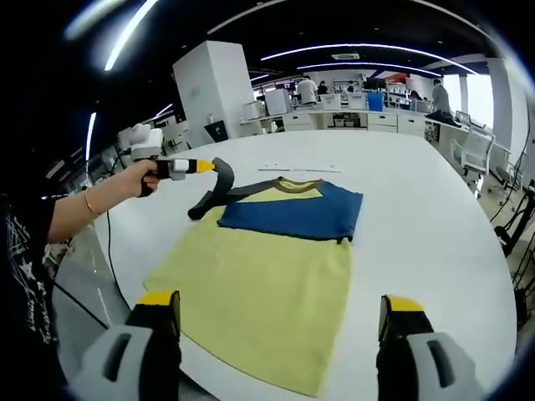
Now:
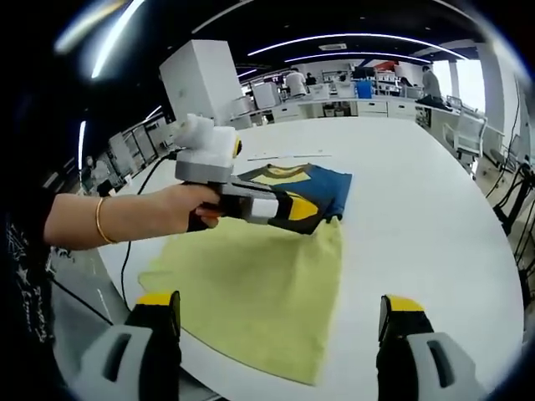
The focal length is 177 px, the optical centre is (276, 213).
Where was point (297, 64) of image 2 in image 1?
[309, 72]
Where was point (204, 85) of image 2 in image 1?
[216, 87]
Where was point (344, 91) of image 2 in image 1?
[355, 102]
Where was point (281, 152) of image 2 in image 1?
[292, 164]
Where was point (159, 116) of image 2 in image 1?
[169, 114]
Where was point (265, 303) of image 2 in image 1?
[274, 320]
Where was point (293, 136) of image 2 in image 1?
[305, 148]
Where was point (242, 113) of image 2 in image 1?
[253, 118]
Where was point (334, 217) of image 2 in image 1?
[345, 239]
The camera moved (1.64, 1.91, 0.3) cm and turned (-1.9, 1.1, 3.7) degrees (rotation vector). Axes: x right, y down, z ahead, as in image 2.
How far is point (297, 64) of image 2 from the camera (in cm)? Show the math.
Match in image 1: (309, 72)
Lens distortion: too large to triangulate
Depth ≈ 467.4 cm
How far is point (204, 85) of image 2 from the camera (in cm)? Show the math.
Match in image 1: (216, 87)
Lens distortion: too large to triangulate
Depth ≈ 200.2 cm
